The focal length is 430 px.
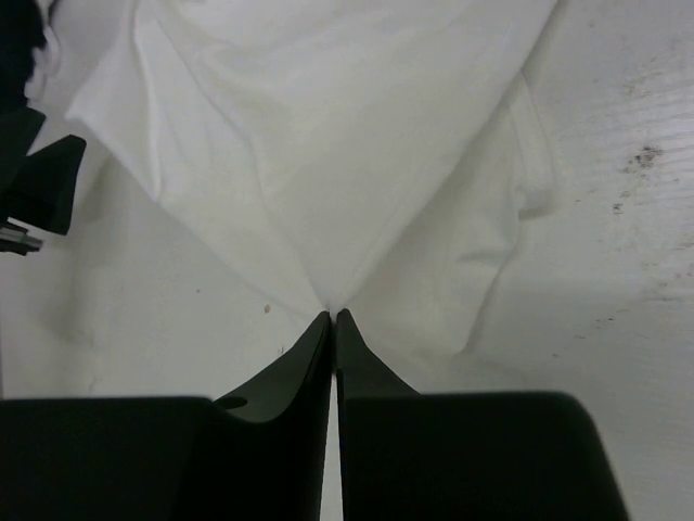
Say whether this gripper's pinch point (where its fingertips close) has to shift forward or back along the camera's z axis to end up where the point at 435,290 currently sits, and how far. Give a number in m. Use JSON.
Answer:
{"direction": "forward", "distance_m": 0.043}

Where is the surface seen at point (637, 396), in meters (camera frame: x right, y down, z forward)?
(0.102, 0.047, 0.149)

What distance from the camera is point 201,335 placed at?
298 mm

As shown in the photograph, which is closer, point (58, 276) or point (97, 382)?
point (97, 382)

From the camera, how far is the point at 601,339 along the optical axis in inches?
6.08

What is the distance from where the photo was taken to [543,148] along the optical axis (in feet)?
0.534

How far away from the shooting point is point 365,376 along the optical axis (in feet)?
0.290

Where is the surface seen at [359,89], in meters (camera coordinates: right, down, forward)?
(0.005, -0.087, 0.211)

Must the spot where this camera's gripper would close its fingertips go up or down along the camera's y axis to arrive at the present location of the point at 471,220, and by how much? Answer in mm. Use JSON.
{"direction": "up", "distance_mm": 38}

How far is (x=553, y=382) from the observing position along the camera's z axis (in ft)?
0.540

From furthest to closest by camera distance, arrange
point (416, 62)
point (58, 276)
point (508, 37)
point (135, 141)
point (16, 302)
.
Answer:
point (16, 302), point (58, 276), point (135, 141), point (416, 62), point (508, 37)

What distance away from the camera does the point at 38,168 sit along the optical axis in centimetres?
33.0

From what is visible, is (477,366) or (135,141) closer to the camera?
(477,366)

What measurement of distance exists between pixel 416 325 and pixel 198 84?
0.697 feet

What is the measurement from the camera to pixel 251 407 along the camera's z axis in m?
0.071

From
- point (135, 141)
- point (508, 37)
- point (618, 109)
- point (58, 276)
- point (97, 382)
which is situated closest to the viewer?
point (618, 109)

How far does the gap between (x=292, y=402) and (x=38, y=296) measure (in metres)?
0.533

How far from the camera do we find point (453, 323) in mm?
188

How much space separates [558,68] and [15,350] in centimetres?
64.9

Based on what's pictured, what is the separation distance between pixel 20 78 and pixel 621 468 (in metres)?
0.604

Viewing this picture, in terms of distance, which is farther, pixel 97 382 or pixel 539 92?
pixel 97 382

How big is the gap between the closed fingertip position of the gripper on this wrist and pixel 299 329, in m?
0.098

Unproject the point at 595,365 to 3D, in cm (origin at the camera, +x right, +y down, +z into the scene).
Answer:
(9.1, 3.7, 15.6)

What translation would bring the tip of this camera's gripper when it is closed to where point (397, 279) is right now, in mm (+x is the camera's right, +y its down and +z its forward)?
(28, -12, 55)

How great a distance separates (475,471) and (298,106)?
231 millimetres

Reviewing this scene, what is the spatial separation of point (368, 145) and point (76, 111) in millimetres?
333

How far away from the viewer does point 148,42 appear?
0.317 meters
